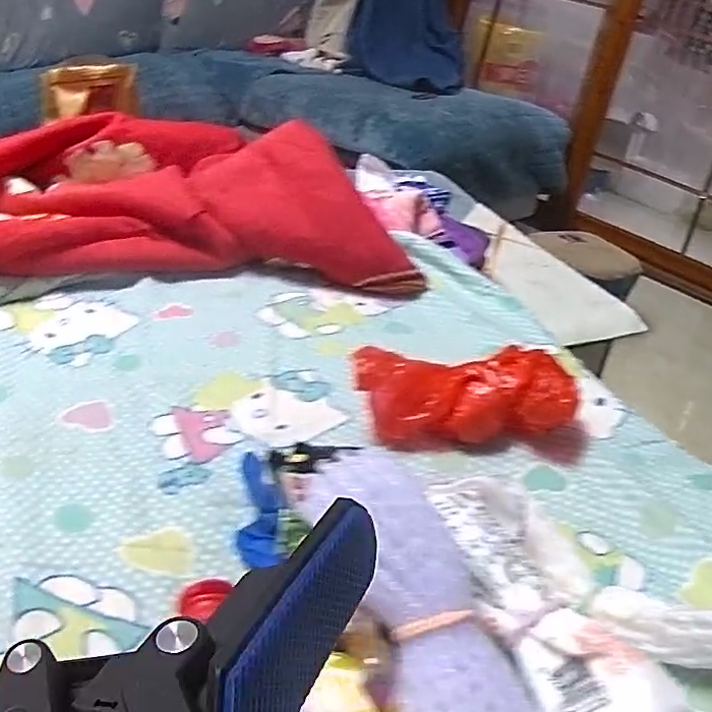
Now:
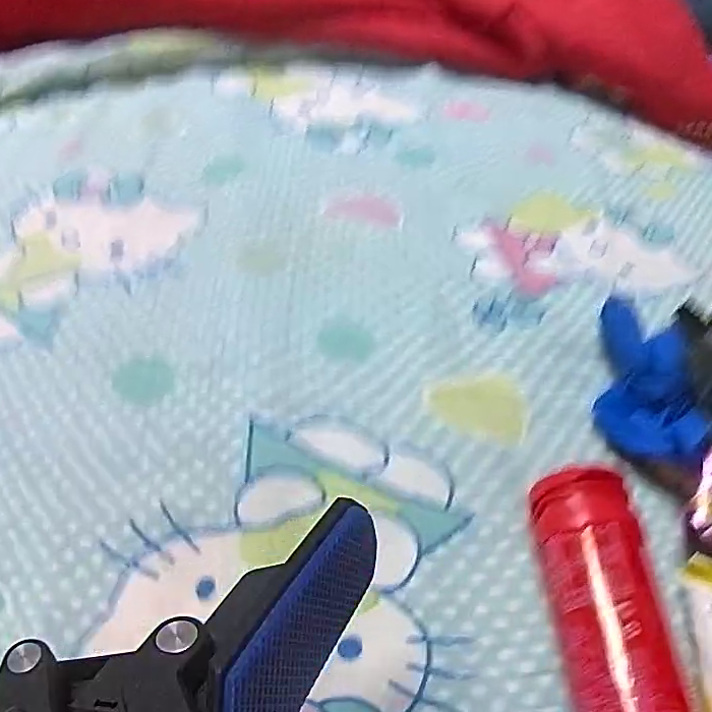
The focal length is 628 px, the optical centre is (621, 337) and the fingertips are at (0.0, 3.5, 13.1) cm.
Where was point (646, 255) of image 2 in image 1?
[304, 409]
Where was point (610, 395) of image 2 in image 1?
[247, 530]
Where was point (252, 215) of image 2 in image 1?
[14, 430]
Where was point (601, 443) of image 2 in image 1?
[243, 567]
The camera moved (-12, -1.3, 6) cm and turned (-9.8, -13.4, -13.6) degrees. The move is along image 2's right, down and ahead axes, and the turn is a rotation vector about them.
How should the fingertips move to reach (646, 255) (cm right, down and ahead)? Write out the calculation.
In image 1: (304, 409)
Lens distortion: too large to triangulate
Estimated depth ≈ 32.0 cm
Right of the camera = (x - centre x) * depth / focal length = (646 - 621) * 32.0 / 628 = 1.3 cm
Down from the camera = (y - centre y) * depth / focal length = (255 - 337) * 32.0 / 628 = -4.2 cm
From the fingertips = (right, down, depth) - fingertips = (1.3, -4.2, 32.0) - (0.0, 3.5, 13.1) = (1.3, -7.7, 18.9) cm
Between the fingers? no
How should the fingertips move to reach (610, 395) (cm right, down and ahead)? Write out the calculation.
In image 1: (247, 530)
Lens distortion: too large to triangulate
Estimated depth ≈ 22.7 cm
Right of the camera = (x - centre x) * depth / focal length = (610 - 621) * 22.7 / 628 = -0.4 cm
Down from the camera = (y - centre y) * depth / focal length = (395 - 337) * 22.7 / 628 = 2.1 cm
From the fingertips = (right, down, depth) - fingertips = (-0.4, 2.1, 22.7) - (0.0, 3.5, 13.1) = (-0.4, -1.4, 9.6) cm
Between the fingers? no
